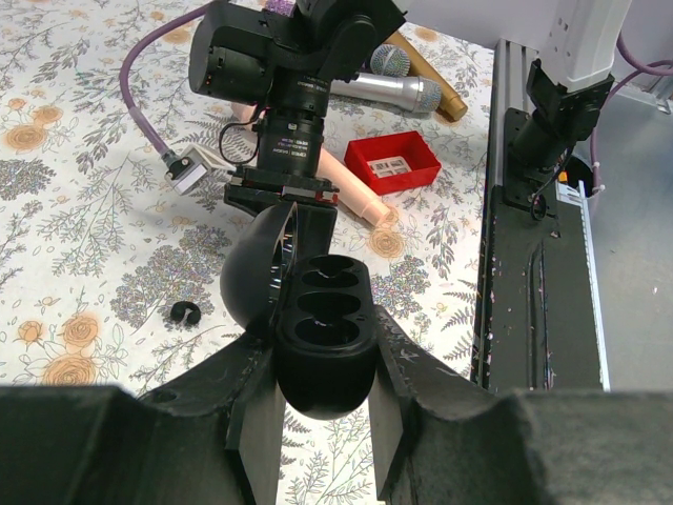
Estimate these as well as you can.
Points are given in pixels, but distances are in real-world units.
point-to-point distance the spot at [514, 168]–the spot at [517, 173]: 0.3 inches.
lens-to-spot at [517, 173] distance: 23.6 inches.
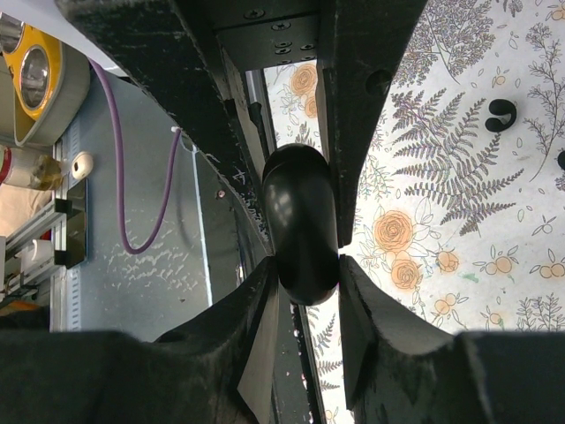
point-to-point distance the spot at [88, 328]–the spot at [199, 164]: 14.2 inches.
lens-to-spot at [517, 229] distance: 11.3 inches.
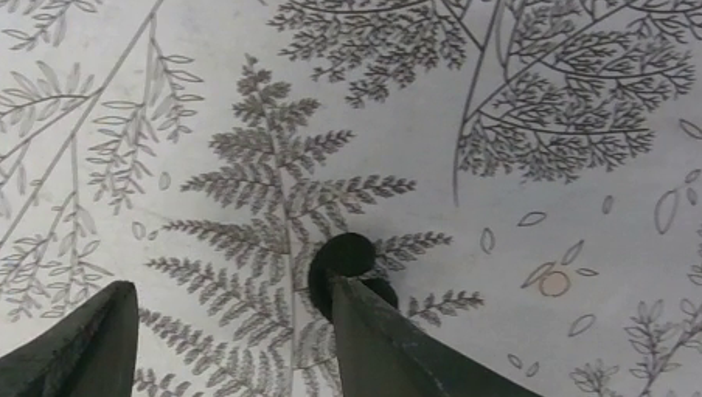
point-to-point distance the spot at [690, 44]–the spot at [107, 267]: 6.3 inches.
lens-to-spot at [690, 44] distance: 6.8 inches.
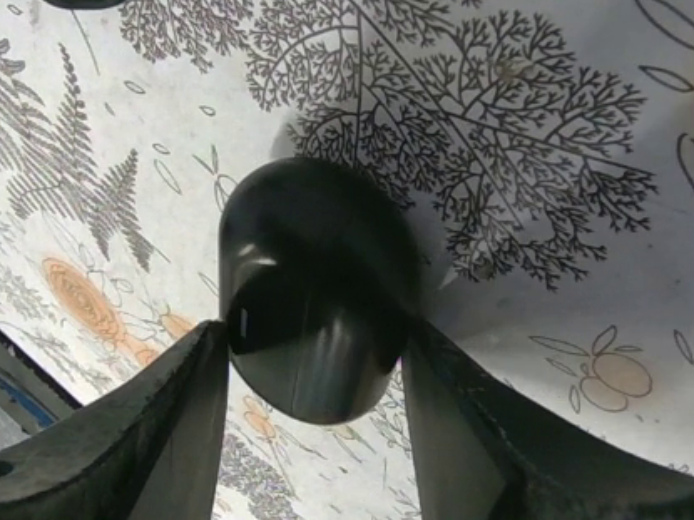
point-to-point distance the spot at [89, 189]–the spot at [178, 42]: 3.0 inches.
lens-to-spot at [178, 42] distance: 5.3 inches.
